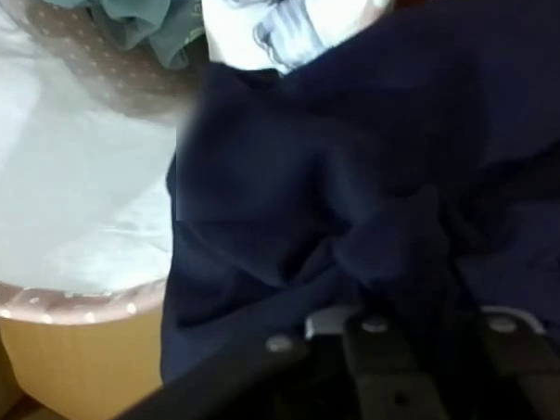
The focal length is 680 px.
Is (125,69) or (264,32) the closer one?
(264,32)

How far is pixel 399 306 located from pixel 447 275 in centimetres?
1.4

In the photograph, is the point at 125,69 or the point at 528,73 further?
the point at 125,69

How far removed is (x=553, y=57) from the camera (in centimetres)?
15.7

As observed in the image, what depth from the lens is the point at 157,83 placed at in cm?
52.1

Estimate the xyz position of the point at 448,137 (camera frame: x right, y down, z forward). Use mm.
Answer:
(39, -17, 159)

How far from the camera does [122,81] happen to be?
1.678 ft

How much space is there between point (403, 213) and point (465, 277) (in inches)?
0.81

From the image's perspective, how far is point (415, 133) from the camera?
0.159 metres

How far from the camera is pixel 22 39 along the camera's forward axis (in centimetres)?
48.2

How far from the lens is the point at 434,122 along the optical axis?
160mm

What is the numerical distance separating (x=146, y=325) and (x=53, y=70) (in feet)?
2.007

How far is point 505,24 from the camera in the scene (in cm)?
16.0

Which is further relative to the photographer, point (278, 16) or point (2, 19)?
point (2, 19)

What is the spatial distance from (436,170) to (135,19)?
39.1cm

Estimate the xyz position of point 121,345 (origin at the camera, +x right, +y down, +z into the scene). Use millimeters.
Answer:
(-254, 218, 1086)

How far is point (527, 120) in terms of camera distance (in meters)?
0.158

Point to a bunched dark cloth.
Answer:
(425, 154)
